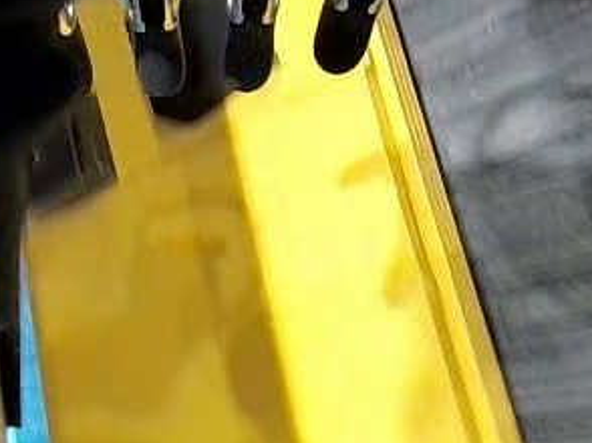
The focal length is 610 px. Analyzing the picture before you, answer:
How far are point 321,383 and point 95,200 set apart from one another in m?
0.276

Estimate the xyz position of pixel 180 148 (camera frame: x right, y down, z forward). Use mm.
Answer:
(-101, -64, 514)

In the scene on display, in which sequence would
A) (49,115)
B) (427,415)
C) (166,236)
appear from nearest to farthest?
(49,115)
(427,415)
(166,236)

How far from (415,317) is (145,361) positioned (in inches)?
9.79

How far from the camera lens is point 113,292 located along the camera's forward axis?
0.556 meters

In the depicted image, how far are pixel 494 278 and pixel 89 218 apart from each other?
1.277ft

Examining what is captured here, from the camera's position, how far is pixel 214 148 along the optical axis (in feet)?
1.634

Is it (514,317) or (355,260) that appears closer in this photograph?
(355,260)

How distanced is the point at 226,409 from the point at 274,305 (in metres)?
0.097

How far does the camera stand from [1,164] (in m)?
0.055

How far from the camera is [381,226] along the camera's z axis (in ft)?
1.417

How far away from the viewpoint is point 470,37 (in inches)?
23.98

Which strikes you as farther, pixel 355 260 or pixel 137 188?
pixel 137 188

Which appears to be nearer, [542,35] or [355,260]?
[355,260]

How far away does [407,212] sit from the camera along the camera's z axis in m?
0.433

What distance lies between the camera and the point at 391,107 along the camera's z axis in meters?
0.440

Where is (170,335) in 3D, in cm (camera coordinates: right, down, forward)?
(-11.0, 9.9, 52.1)

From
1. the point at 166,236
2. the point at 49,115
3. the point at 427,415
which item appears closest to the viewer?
the point at 49,115

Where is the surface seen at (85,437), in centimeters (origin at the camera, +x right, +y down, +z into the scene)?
(-20.6, 21.1, 58.1)

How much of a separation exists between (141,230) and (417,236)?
0.245 meters

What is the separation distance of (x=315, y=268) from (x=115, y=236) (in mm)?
208

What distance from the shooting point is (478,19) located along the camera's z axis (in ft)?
1.986

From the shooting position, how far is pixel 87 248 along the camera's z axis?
1.886 feet
